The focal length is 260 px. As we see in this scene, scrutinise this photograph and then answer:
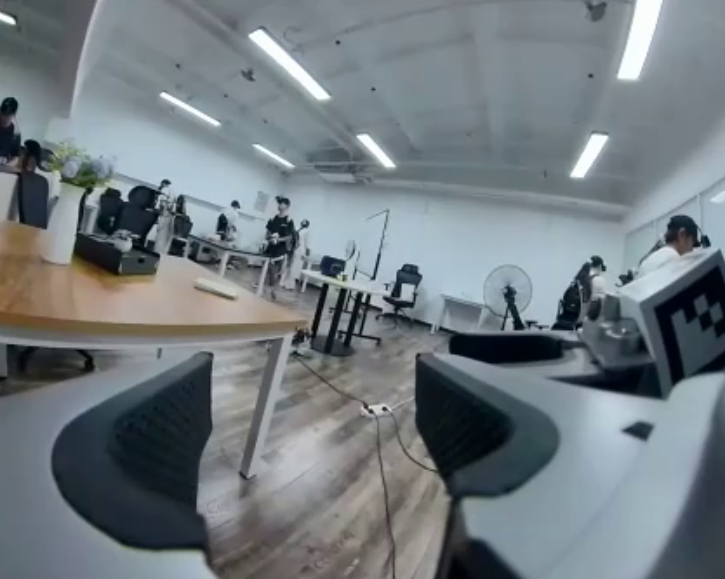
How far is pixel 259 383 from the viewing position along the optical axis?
5.831ft

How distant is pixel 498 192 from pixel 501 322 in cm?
231.4

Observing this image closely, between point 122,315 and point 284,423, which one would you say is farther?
point 284,423

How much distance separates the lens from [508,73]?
260.2 cm

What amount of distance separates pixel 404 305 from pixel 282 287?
8.163ft

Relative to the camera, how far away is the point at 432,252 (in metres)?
5.27

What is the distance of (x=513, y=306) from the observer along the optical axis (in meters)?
4.04

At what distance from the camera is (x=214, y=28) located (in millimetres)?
1928

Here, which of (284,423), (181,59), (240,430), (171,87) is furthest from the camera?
(171,87)

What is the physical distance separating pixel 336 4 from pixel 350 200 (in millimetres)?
4283

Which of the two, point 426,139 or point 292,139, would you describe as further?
point 292,139

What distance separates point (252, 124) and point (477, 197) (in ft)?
16.59

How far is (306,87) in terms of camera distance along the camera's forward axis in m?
2.39

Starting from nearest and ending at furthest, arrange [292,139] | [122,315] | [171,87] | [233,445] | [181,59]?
[122,315]
[233,445]
[181,59]
[171,87]
[292,139]

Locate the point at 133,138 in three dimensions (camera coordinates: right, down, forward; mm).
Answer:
(-4387, -2756, 3302)

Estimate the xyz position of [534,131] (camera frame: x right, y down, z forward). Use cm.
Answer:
(308.5, -252.2, 369.3)

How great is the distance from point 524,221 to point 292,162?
542.8 centimetres

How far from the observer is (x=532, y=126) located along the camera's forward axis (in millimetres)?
3556

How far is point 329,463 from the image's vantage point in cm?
123.5

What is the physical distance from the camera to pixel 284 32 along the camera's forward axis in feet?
6.89

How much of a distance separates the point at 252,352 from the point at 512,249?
183.84 inches

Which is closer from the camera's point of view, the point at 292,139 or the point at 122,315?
the point at 122,315

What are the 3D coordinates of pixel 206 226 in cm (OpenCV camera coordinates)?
(-346.4, -129.9, 505.5)
